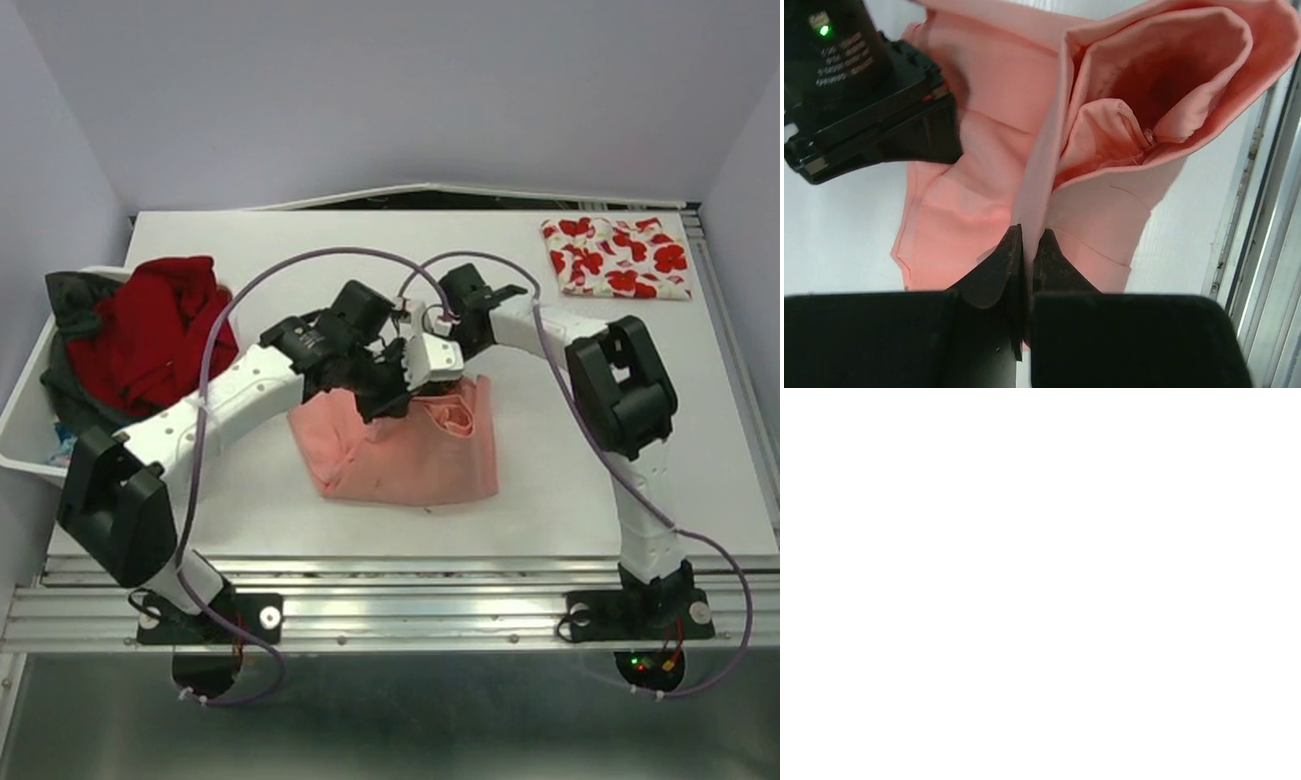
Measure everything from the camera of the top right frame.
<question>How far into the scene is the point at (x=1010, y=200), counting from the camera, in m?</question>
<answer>It's about 0.269 m away.</answer>
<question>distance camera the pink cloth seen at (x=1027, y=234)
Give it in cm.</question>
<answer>Around 12.8 cm.</answer>
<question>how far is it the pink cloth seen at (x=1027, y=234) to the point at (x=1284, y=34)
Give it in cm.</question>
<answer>Roughly 15.0 cm in a straight line.</answer>
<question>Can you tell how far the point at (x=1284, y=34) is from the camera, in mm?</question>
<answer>The point at (x=1284, y=34) sits about 145 mm away.</answer>
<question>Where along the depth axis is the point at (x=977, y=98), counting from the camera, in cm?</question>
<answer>Maybe 26.7 cm.</answer>
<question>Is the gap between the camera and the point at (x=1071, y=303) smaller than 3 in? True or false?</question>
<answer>True</answer>
